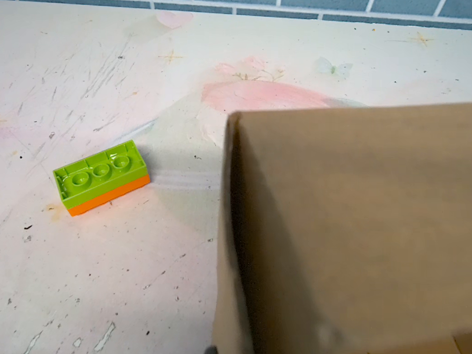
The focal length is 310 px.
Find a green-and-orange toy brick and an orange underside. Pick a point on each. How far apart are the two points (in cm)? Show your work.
Green-and-orange toy brick: at (109, 174), depth ≈ 24.3 cm
Orange underside: at (81, 208), depth ≈ 23.8 cm
Difference in the image plane ≈ 3.1 cm
Depth difference = 24.3 - 23.8 = 0.5 cm
Total distance = sqrt(difference in the image plane^2 + depth difference^2) = sqrt(3.1^2 + 0.5^2) = 3.1 cm
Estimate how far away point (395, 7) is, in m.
0.43
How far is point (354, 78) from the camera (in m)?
0.36
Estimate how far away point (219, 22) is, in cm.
43.5
